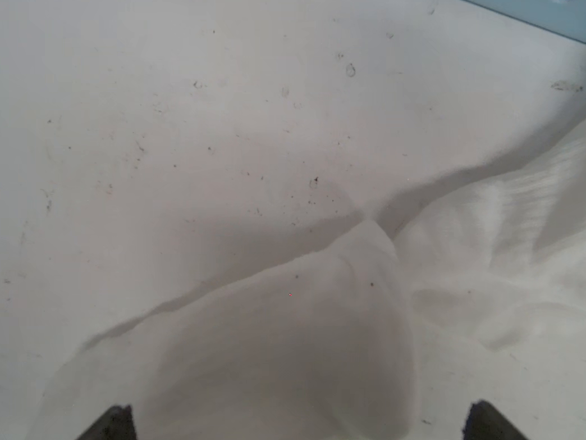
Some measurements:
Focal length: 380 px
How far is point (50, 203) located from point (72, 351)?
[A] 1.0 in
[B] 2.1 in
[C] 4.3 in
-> B
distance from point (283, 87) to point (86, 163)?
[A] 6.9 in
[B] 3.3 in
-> B
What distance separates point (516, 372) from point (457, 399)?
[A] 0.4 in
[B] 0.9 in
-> B
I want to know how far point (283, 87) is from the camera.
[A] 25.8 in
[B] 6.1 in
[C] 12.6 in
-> B
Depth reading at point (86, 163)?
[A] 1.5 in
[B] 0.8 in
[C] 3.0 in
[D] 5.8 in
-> D
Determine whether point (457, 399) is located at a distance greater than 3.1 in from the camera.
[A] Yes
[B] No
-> A
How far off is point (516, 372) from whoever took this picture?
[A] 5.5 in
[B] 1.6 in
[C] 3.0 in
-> A
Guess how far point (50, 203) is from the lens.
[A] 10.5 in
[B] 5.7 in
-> B
